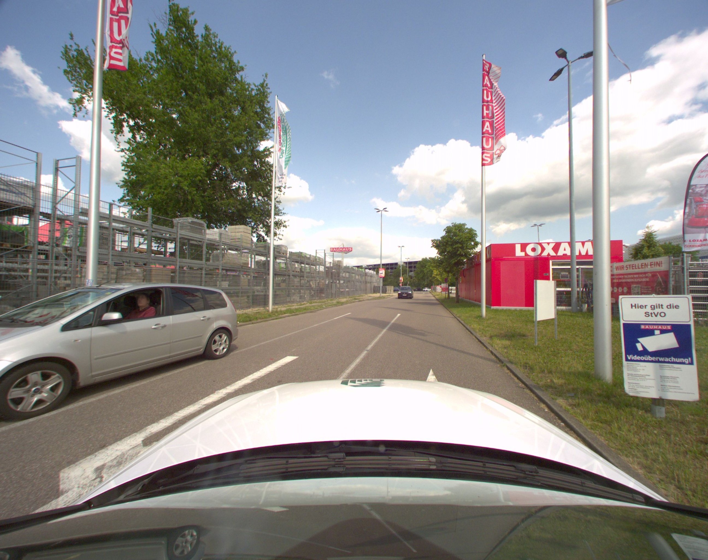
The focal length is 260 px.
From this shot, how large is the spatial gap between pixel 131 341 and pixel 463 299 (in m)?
24.8

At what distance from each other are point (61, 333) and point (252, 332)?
5.87 metres

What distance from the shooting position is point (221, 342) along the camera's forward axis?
5684 millimetres

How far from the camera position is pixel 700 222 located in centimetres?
803

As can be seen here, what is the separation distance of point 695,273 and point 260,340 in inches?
540

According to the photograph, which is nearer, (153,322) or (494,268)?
(153,322)

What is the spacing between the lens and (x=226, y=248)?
16.7 metres

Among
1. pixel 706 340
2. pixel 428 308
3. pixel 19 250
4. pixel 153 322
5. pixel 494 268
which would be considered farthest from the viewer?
pixel 428 308

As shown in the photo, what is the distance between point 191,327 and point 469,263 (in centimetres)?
2125

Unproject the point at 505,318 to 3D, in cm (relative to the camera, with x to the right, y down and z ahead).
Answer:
(606, 163, 1094)

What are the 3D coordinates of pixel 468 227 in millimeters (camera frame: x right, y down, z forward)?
(8897, -4067, 21478)

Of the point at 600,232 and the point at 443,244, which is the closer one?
the point at 600,232

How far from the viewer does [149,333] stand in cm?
426

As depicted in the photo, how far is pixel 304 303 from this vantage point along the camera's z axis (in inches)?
892

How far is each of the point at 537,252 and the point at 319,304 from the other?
1502cm

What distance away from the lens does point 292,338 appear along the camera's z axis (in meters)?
7.83

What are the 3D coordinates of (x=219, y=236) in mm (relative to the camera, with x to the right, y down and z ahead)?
(-7551, -2240, 14324)

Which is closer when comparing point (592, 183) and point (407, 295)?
point (592, 183)

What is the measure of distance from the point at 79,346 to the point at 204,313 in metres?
1.92

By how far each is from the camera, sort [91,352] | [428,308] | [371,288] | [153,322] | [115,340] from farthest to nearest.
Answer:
[371,288], [428,308], [153,322], [115,340], [91,352]

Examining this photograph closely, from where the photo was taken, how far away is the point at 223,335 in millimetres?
5766

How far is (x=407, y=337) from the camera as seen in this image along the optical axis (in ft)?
26.6

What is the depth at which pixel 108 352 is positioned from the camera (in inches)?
148
